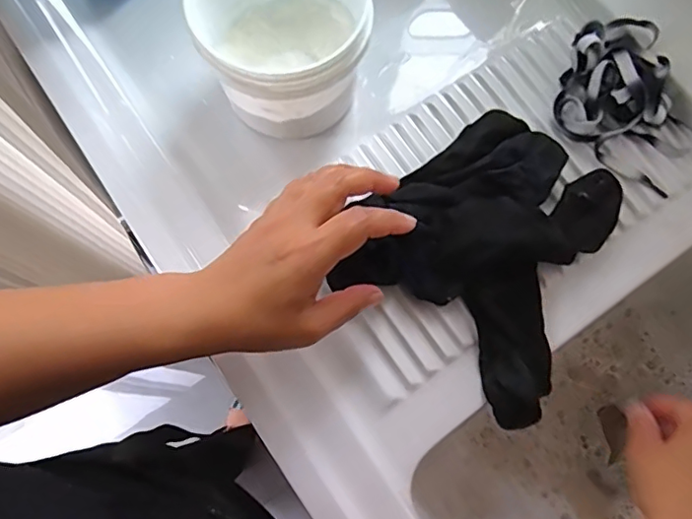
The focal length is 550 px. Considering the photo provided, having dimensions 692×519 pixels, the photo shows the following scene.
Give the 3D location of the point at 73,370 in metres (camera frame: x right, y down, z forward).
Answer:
(-0.154, 0.064, 0.316)

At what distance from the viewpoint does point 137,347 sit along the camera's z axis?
0.314m

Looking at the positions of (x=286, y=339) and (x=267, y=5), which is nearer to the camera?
(x=286, y=339)

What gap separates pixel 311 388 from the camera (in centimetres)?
39.9

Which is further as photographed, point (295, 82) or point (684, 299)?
point (684, 299)

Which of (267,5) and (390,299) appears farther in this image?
(267,5)

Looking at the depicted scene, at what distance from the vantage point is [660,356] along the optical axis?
57.0 cm

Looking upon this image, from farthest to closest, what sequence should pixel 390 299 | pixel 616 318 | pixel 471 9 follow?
1. pixel 471 9
2. pixel 616 318
3. pixel 390 299

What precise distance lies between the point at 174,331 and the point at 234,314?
35 millimetres

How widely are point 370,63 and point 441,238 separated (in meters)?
0.362

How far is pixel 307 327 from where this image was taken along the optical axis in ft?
1.055

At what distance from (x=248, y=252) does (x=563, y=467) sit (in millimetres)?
414

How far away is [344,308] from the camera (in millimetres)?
340

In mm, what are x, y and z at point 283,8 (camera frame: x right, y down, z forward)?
(-50, -203, 461)

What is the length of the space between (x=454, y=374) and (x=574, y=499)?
25.0 cm

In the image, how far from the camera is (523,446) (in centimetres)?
55.1

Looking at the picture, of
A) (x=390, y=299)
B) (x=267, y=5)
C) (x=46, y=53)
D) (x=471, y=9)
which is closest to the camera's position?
(x=390, y=299)

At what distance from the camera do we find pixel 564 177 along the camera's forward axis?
445 millimetres

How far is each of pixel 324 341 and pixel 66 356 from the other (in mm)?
166

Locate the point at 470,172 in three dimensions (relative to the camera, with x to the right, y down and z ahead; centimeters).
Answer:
(9.7, -6.6, 42.6)

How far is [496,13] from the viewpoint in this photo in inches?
26.43

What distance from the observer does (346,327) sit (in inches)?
15.93

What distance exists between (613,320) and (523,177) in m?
0.253
